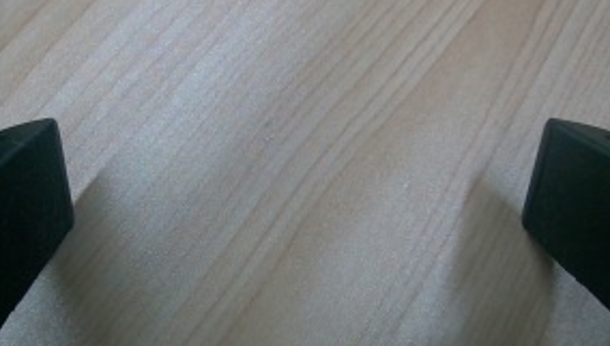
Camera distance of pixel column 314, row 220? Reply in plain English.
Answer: In this image, the depth of pixel column 314, row 220 is roughly 99 mm.
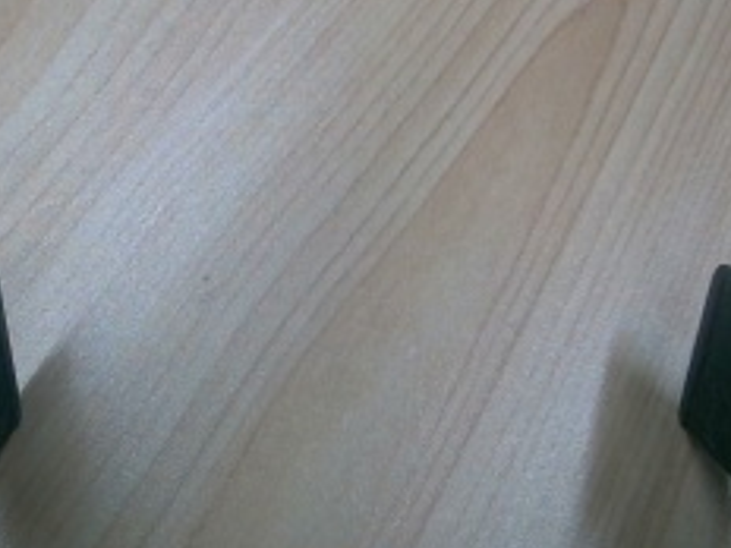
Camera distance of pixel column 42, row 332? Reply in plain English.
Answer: In this image, the depth of pixel column 42, row 332 is roughly 97 mm.
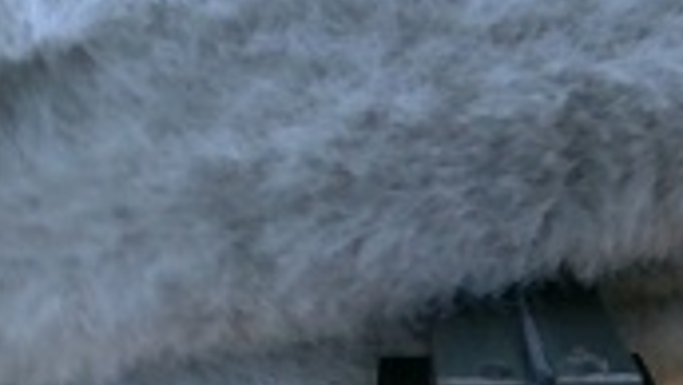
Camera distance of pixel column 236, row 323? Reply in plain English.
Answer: In this image, the depth of pixel column 236, row 323 is roughly 80 mm.
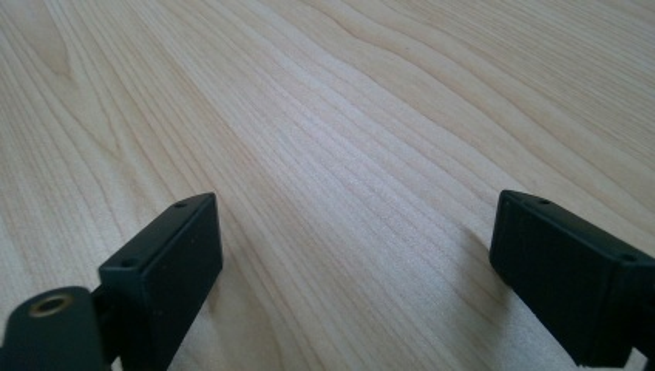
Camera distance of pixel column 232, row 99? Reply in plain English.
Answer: In this image, the depth of pixel column 232, row 99 is roughly 131 mm.
